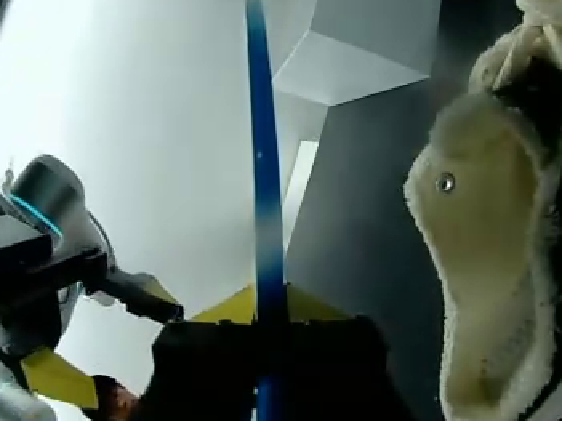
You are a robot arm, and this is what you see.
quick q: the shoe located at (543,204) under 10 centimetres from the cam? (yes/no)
yes
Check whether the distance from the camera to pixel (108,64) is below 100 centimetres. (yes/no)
no
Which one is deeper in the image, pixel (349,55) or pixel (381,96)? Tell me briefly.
Farther: pixel (381,96)
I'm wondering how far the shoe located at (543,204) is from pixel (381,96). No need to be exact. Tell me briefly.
Looks like 40 centimetres.
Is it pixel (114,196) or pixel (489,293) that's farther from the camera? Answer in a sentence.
Pixel (114,196) is more distant.
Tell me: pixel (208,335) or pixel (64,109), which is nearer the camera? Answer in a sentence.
I'd say pixel (208,335).
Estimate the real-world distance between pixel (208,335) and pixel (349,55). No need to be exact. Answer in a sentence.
I'd say 33 centimetres.
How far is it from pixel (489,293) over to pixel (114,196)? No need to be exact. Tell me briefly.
165 centimetres or so.
